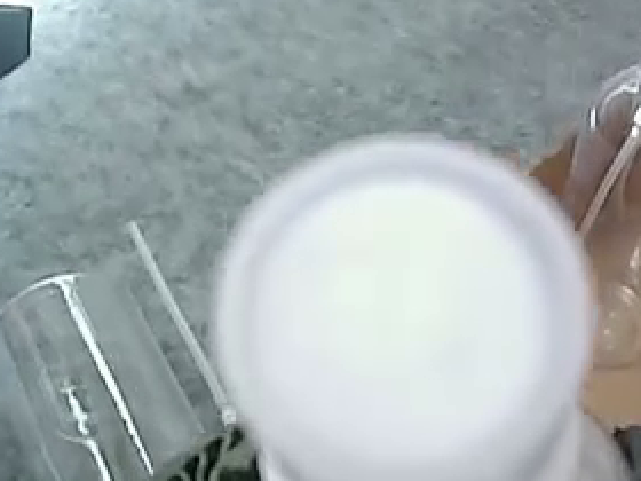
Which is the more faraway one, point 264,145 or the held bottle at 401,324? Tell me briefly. My answer is point 264,145.
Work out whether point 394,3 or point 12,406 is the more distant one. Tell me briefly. Point 394,3 is deeper.
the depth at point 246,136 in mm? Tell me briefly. 414 millimetres or so.
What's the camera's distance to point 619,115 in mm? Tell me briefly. Roughly 302 millimetres.
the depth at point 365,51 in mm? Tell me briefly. Looks like 465 millimetres.
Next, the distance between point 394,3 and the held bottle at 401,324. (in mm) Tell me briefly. 437 millimetres
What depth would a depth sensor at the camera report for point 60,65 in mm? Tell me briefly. Roughly 440 millimetres.
